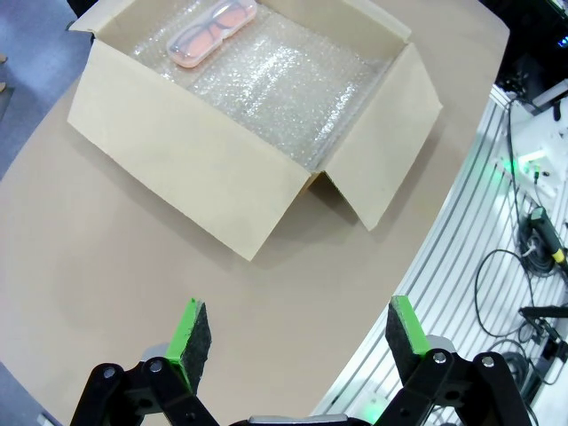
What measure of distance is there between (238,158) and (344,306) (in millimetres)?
234

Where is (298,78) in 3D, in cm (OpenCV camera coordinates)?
(2.2, -20.8, 45.0)

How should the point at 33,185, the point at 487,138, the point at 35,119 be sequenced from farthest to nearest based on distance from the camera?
1. the point at 35,119
2. the point at 487,138
3. the point at 33,185

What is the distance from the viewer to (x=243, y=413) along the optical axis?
0.370 metres

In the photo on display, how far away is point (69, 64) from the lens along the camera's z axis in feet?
4.483

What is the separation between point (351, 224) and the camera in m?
0.430

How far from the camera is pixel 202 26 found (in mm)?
420

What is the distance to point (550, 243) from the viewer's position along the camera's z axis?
0.595 meters

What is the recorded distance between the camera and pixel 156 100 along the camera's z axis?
338mm

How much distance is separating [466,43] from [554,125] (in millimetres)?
285

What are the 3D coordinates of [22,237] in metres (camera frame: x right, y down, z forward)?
(-0.390, 0.029, 0.367)

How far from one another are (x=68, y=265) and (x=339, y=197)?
0.390 meters

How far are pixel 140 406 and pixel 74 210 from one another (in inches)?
15.37

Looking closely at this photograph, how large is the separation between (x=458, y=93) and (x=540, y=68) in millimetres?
2255

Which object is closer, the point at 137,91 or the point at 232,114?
the point at 137,91

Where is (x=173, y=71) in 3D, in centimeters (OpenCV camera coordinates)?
(-16.5, -22.0, 43.0)

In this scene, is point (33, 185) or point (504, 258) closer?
point (33, 185)

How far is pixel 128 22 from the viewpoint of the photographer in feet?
1.243

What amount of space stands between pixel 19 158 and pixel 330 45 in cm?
53.6

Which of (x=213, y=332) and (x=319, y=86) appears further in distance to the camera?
(x=319, y=86)

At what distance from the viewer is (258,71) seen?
44.5 centimetres

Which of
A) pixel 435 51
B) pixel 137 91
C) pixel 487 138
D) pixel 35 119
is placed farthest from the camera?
pixel 35 119

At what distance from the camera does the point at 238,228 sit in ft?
1.199
